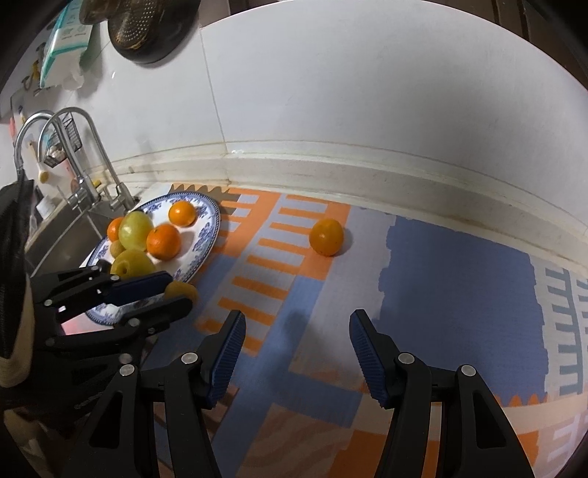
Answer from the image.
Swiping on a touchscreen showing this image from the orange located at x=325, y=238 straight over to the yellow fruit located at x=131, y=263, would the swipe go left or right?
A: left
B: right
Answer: A
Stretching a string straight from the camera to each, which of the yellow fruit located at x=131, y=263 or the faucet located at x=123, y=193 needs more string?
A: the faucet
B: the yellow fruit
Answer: A
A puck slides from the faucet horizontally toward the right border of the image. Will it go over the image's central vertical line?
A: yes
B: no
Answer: A
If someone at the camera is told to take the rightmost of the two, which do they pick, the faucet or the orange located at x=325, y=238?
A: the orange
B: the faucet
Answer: A
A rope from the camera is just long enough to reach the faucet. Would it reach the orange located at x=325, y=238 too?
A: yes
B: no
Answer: A
